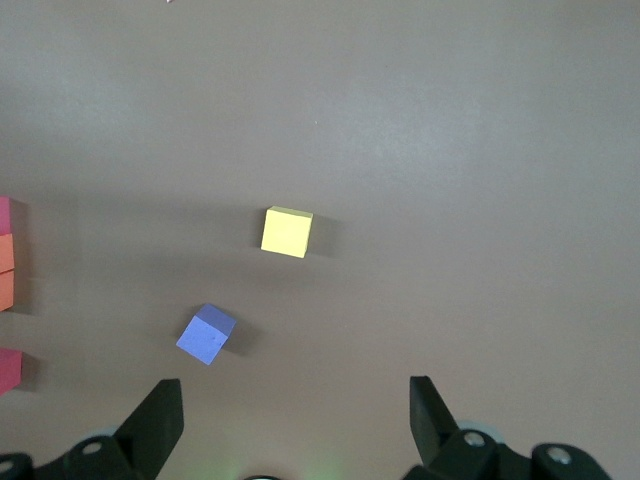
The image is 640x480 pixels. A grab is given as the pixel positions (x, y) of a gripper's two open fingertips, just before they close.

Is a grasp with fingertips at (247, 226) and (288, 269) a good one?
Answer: No

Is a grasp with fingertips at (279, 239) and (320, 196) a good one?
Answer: No

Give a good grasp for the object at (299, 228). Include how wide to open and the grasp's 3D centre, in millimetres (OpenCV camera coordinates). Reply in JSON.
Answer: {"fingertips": [[261, 225], [315, 235]], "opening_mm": 83, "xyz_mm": [-51, -17, 583]}

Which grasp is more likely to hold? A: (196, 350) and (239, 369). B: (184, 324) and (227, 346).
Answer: B

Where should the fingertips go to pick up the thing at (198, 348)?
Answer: [[186, 318], [229, 345]]

